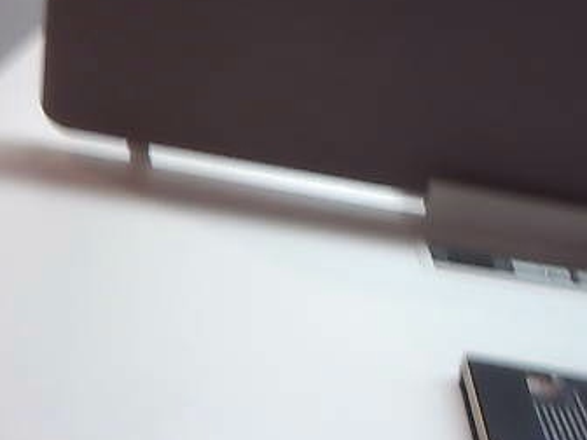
What's the camera's distance to the point at (360, 44)? In centimeters, please. Looking through the camera, the point at (360, 44) is about 81.8 centimetres away.
How far into the scene is the point at (124, 170), counting from the camera? In centimeters, please. The depth of the point at (124, 170) is 85.6 centimetres.
which is deeper the point at (32, 374) or the point at (545, 60) In this photo, of the point at (32, 374) and the point at (545, 60), the more distant one is the point at (545, 60).
Is the separation between the point at (355, 6) and the camera under 100 centimetres? Answer yes or no. Yes
Taking depth into account, what's the distance between the point at (32, 374) and the point at (360, 44)? In centimeters, please. The real-world distance between the point at (32, 374) and the point at (360, 44) is approximately 46.7 centimetres.
